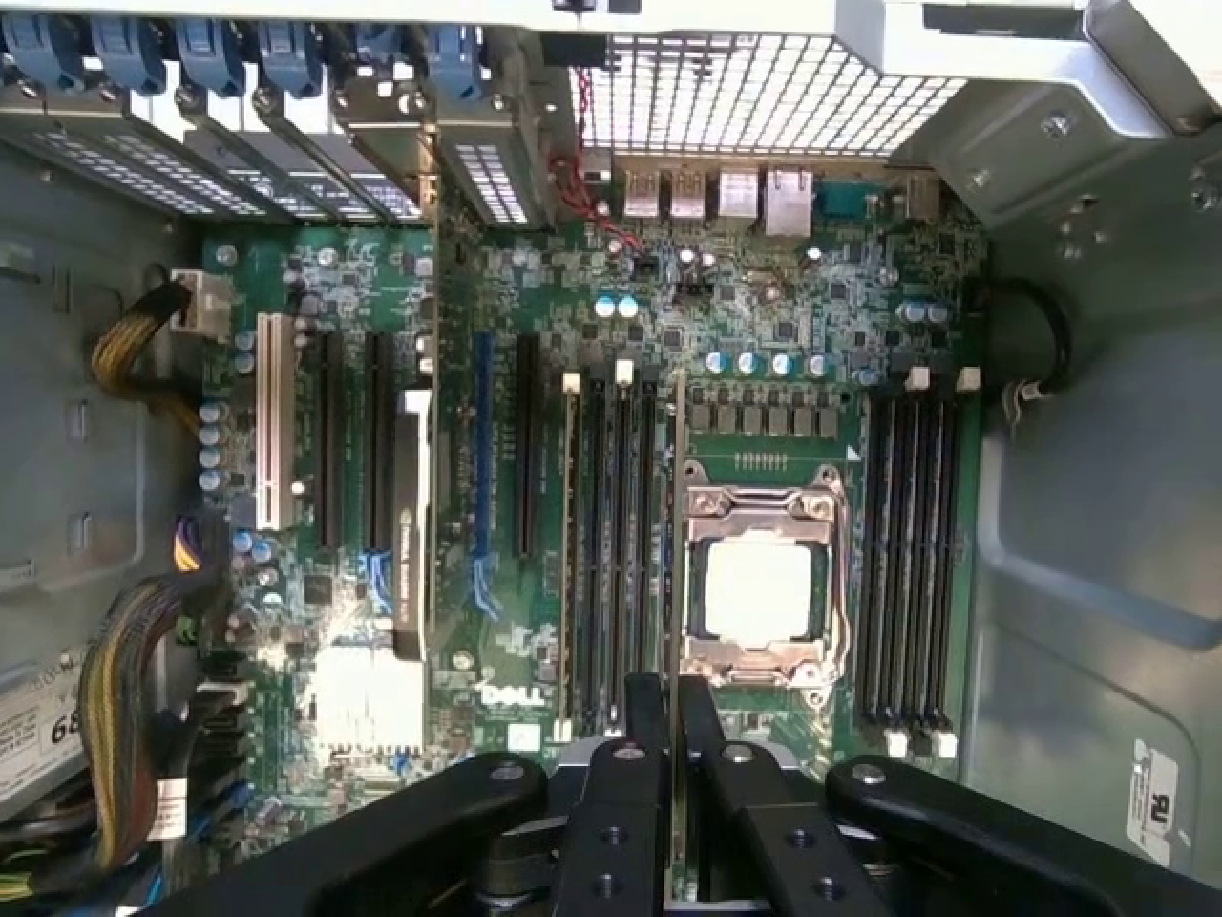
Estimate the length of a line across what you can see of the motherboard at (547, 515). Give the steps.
Physical size ~ 30.6 cm
Edge pixels: (229, 528), (971, 499)
Apparent size = sqrt((971 - 229)**2 + (528 - 499)**2) = 743 px
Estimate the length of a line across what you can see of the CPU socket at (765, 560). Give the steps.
Physical size ~ 8.1 cm
Edge pixels: (764, 682), (767, 487)
Apparent size = sqrt((767 - 764)**2 + (682 - 487)**2) = 195 px
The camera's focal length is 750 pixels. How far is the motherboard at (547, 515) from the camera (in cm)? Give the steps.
Distance = focal length * physical size / apparent size = 750 * 30.6 / 743 = 30.9 cm
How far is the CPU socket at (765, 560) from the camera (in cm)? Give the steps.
Distance = focal length * physical size / apparent size = 750 * 8.1 / 195 = 31.2 cm
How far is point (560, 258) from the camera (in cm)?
30.6
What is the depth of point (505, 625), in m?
0.316
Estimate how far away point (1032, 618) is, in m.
0.272
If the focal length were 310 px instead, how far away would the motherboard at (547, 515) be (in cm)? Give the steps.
Distance = focal length * physical size / apparent size = 310 * 30.6 / 743 = 12.8 cm
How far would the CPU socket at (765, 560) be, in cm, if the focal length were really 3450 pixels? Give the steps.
Distance = focal length * physical size / apparent size = 3450 * 8.1 / 195 = 143.3 cm
